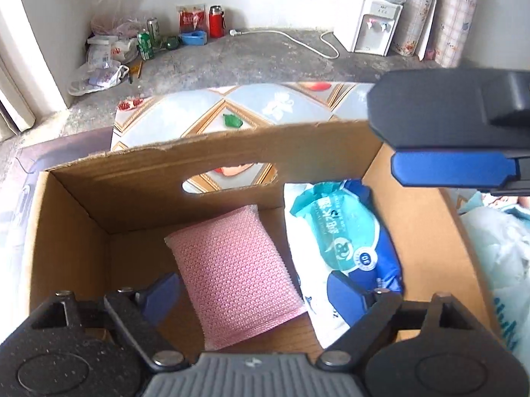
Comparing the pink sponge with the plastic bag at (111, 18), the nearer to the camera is the pink sponge.
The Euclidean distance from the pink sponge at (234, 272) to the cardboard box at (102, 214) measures 136 millimetres.
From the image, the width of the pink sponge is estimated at 84 millimetres.
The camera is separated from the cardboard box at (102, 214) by 244 millimetres.
